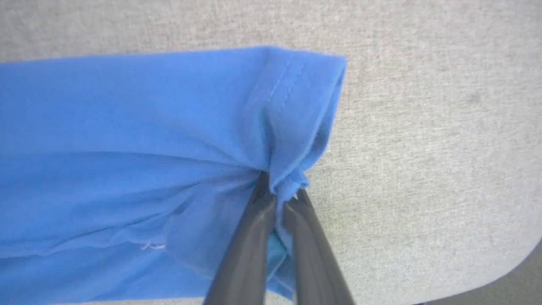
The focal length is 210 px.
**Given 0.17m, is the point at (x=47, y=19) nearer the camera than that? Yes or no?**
Yes

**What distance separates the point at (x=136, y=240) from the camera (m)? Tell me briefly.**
It's about 0.103m away.

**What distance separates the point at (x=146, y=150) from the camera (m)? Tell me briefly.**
Its depth is about 0.094m.

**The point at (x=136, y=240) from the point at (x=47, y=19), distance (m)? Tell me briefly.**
Approximately 0.109m.

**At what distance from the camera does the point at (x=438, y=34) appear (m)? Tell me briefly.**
Close to 0.105m.

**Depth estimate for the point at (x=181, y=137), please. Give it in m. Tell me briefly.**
Close to 0.094m.

